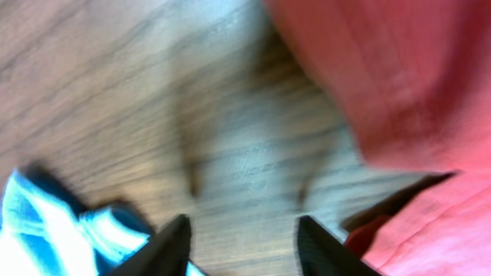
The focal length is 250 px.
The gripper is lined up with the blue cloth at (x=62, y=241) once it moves 88 mm to the left and 26 mm down.
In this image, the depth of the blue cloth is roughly 120 mm.
